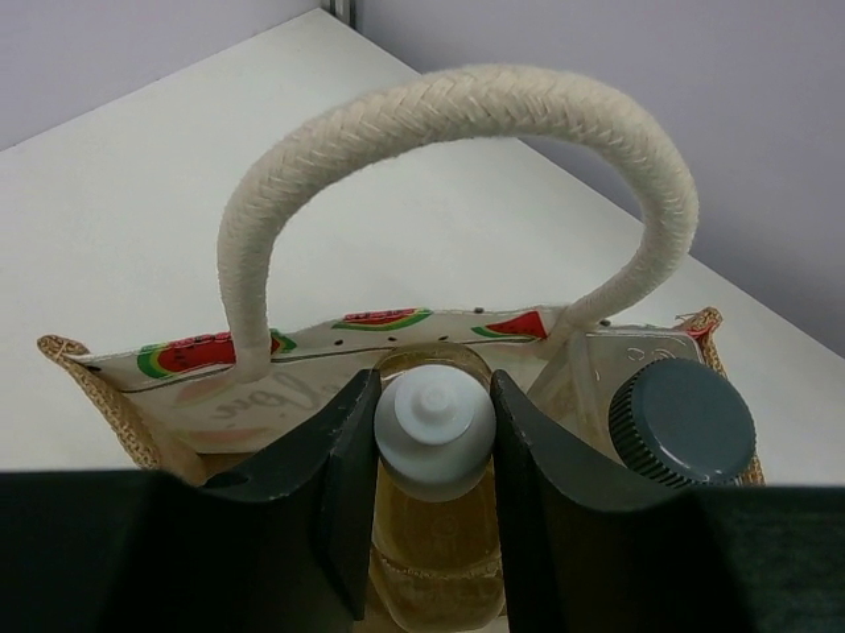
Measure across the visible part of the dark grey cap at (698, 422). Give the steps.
Actual size ≈ 3.6 cm
Endpoints: (609, 422), (753, 422)
Apparent size = 753 − 609 = 144 px
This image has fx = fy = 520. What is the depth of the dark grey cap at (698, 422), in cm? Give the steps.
Distance from the camera = focal length × actual size ÷ apparent size = 520 × 3.6 ÷ 144 = 13.0 cm
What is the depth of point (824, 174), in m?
0.338
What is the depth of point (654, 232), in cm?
11.3
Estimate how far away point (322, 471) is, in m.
0.080
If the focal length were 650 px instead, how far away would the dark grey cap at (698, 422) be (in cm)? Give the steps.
Distance from the camera = focal length × actual size ÷ apparent size = 650 × 3.6 ÷ 144 = 16.2 cm
